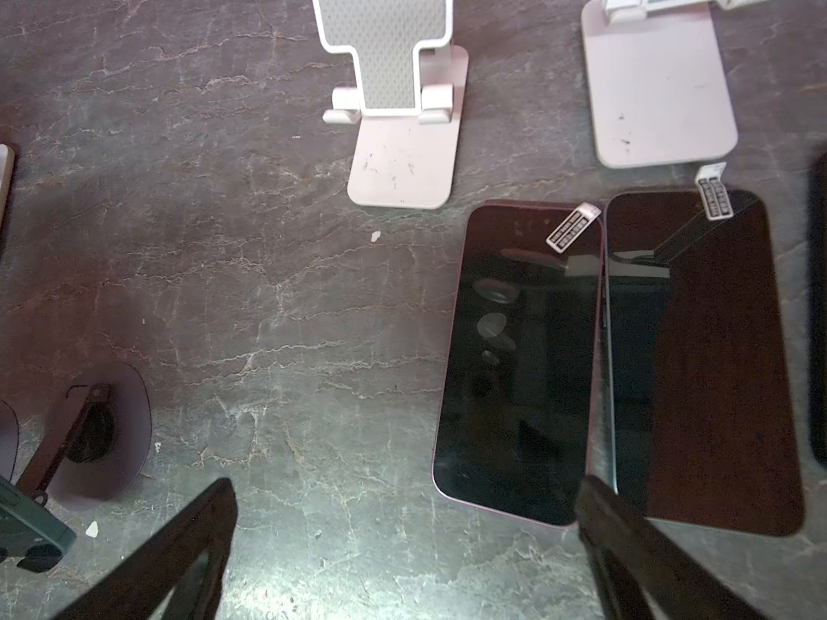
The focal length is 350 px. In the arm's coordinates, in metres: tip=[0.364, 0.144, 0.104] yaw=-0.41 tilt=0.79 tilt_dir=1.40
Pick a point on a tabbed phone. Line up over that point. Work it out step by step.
Tabbed phone: at (508, 463)
Spot straight below the gripper: (441, 464)
Offset right in the image ≈ 0.032 m
Offset up in the image ≈ 0.001 m
Image right, in the arm's axes = (cos(yaw), sin(yaw)) = (cos(-0.41), sin(-0.41)) = (0.917, -0.399)
Image up, in the arm's axes = (-sin(yaw), cos(yaw)) = (0.399, 0.917)
Move = offset right × image right + offset up × image up = 0.032 × (0.917, -0.399) + 0.001 × (0.399, 0.917) = (0.030, -0.012) m
New position = tip + move = (0.364, 0.144) + (0.030, -0.012) = (0.394, 0.132) m
Distance to move = √(0.030² + (-0.012)²) = 0.032 m
Lined up before the move (within 0.02 m)? 0.032 ≥ 0.02, so no
